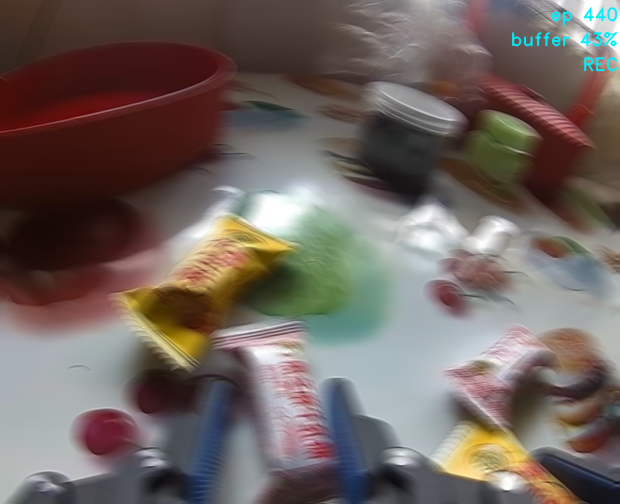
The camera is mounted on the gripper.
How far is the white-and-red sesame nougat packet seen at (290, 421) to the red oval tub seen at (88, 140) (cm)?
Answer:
16.4 cm.
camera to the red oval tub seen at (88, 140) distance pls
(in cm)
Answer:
15.4 cm.
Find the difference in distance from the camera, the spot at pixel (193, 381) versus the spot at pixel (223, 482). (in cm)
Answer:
2.5 cm.
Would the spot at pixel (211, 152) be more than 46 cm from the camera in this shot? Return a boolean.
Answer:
False
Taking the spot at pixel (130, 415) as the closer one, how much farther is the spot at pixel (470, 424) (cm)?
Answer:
2.1 cm.
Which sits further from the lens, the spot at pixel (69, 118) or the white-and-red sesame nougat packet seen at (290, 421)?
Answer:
The spot at pixel (69, 118).
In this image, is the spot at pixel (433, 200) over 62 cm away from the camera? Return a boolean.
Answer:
False
